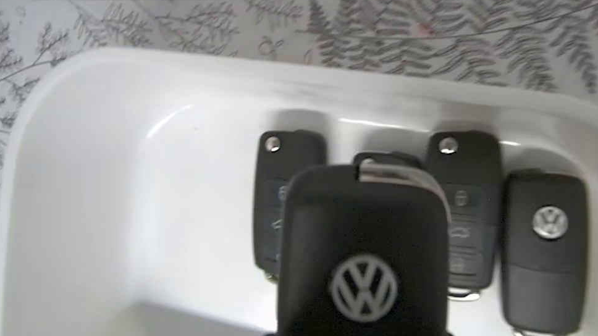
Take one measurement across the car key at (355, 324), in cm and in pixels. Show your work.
Actual size ≈ 3.3 cm
Edges: (276, 323), (444, 326)
Size in the image = √((444 − 276)² + (326 − 323)²) = 168 px
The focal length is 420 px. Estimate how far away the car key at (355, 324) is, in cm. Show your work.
Depth = focal length × actual size ÷ size in the image = 420 × 3.3 ÷ 168 = 8.2 cm
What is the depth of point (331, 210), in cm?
7.7
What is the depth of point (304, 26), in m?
0.21
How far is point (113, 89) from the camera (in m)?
0.18
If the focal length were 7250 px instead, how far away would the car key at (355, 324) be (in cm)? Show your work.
Depth = focal length × actual size ÷ size in the image = 7250 × 3.3 ÷ 168 = 142.4 cm
